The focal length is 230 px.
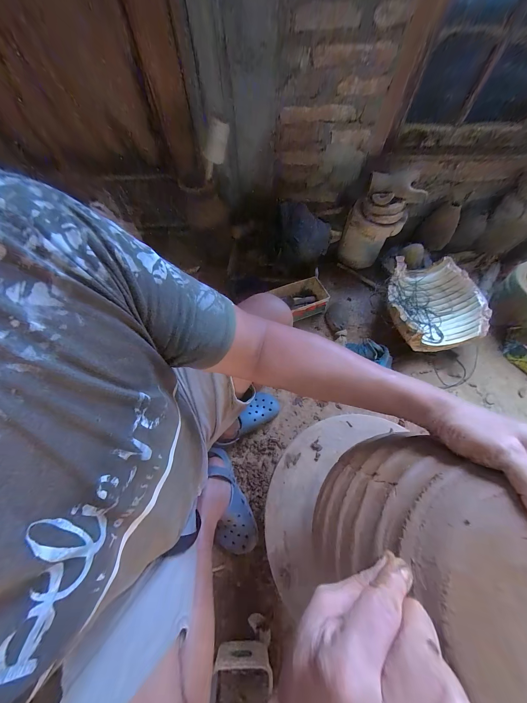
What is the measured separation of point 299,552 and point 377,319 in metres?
0.802

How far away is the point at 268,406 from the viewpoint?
0.761 metres

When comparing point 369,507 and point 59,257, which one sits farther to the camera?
point 369,507

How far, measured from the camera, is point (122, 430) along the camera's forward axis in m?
0.200

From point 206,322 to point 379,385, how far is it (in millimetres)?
215

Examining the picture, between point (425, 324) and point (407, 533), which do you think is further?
point (425, 324)

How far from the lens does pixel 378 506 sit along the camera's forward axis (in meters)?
0.239

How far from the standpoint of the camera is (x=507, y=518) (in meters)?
0.185

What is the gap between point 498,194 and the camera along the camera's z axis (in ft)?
3.000

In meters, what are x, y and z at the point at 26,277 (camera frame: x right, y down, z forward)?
(-0.147, -0.046, 0.145)

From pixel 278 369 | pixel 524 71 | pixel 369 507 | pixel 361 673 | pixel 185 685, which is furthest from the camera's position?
pixel 524 71

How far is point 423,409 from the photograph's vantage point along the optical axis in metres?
0.254

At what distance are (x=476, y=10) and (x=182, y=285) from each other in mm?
1000

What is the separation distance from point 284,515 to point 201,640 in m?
0.235

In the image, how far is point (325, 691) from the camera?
0.444ft

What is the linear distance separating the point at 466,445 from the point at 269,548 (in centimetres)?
38.8

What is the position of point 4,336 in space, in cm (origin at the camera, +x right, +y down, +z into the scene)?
(-15.2, -0.9, 13.7)

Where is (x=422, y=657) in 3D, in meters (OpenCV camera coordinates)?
(0.090, 0.173, 0.132)

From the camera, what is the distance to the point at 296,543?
435 millimetres

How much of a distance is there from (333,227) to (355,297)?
307 millimetres

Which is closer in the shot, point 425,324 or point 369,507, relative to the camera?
point 369,507

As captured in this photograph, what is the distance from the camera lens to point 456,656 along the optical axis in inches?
6.11

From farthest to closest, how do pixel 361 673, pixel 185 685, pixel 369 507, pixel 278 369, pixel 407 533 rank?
pixel 185 685 → pixel 278 369 → pixel 369 507 → pixel 407 533 → pixel 361 673
